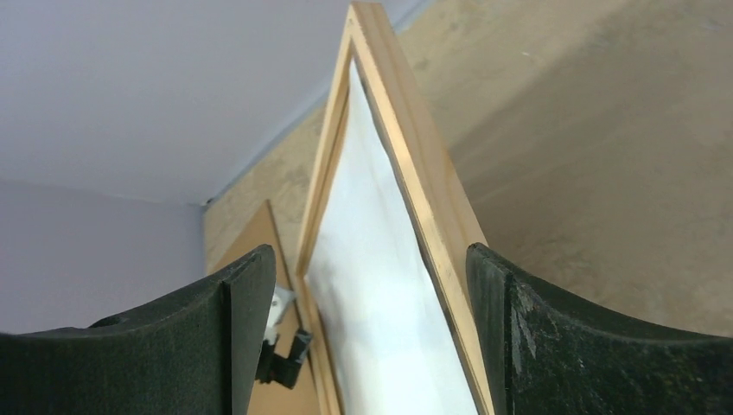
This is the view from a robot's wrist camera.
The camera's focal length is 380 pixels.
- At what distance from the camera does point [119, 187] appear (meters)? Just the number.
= 0.802
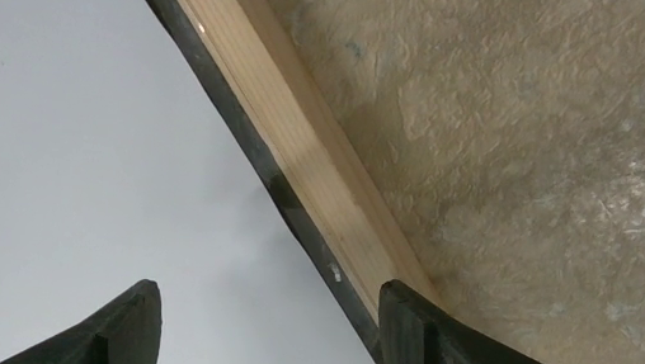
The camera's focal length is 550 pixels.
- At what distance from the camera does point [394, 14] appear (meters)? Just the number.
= 0.154
